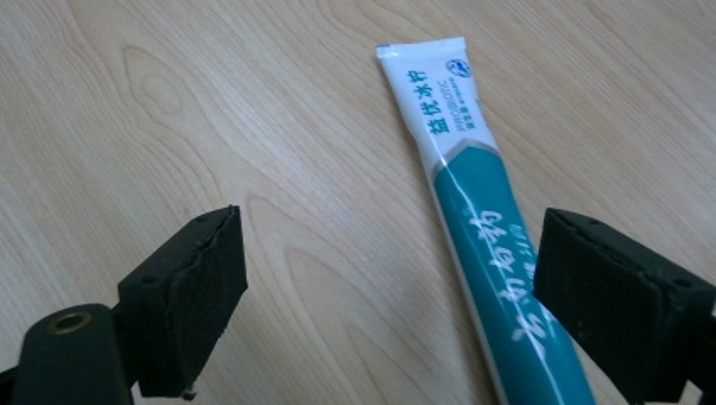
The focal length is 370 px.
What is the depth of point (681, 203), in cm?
17.9
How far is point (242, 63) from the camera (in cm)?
17.9
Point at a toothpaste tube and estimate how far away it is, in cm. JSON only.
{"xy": [537, 375], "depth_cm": 12.0}
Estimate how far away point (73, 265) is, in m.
0.14
